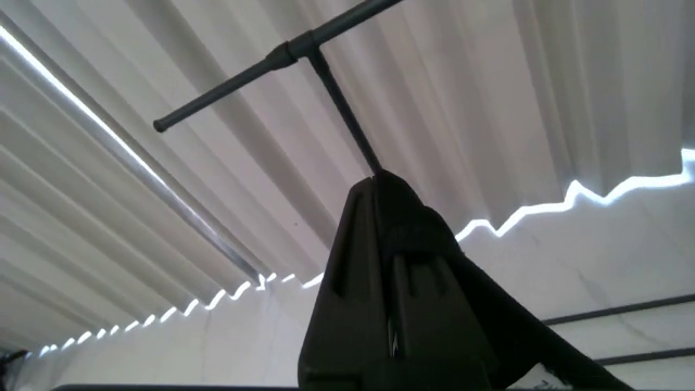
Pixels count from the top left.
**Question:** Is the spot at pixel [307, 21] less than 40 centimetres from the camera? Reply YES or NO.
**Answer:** NO.

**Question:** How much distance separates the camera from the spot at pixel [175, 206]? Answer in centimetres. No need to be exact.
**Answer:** Approximately 163 centimetres.

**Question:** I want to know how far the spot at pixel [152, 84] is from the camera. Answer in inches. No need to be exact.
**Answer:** Approximately 46 inches.

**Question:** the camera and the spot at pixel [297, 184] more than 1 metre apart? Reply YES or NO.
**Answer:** YES.

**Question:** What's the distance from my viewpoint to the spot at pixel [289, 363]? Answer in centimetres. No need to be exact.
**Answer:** Approximately 148 centimetres.

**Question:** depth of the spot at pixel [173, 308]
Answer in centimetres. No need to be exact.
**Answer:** Approximately 211 centimetres.

